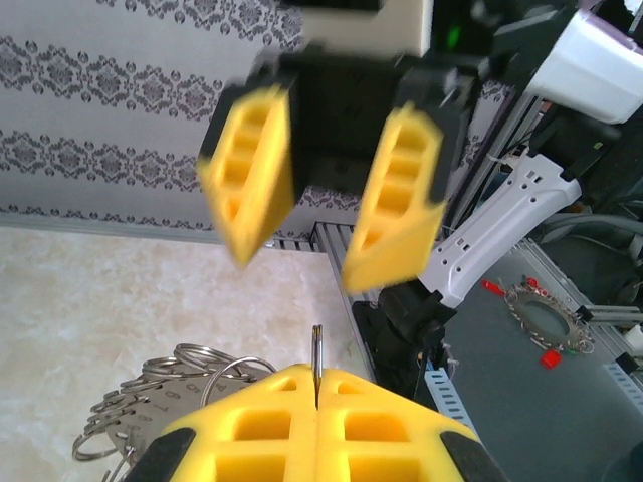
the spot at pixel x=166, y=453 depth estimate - 0.058m
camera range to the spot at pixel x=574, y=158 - 0.402m
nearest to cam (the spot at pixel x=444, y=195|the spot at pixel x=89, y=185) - the spot at pixel x=444, y=195
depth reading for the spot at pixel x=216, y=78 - 0.585m
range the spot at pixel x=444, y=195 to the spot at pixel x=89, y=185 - 0.675m
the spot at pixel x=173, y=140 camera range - 0.632m
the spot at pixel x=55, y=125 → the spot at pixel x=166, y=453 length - 0.671m
